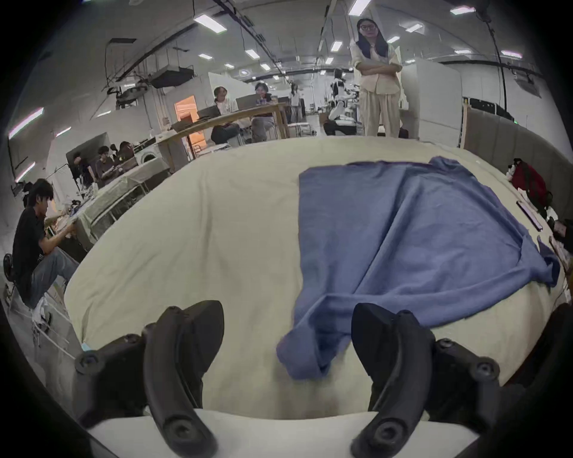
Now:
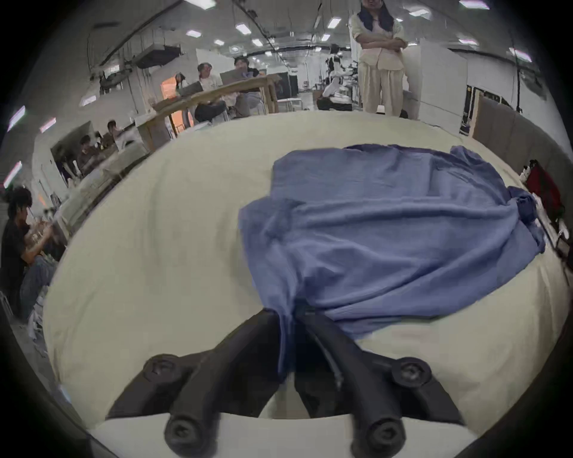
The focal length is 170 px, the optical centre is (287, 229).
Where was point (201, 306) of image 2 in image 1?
[267, 239]
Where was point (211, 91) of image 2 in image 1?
[229, 115]
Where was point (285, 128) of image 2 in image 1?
[301, 150]
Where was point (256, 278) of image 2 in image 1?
[300, 223]
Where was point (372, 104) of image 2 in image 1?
[372, 126]
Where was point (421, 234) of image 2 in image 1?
[390, 204]
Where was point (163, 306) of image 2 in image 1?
[237, 245]
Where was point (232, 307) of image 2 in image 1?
[287, 237]
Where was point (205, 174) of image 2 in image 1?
[248, 180]
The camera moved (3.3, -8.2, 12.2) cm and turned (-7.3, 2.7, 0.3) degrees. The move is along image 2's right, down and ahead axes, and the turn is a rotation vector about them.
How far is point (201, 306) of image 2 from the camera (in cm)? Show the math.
In image 1: (267, 239)
Lens distortion: too large to triangulate
Depth ≈ 12.4 cm
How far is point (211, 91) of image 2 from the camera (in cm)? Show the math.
In image 1: (229, 115)
Lens distortion: too large to triangulate
Depth ≈ 112.2 cm
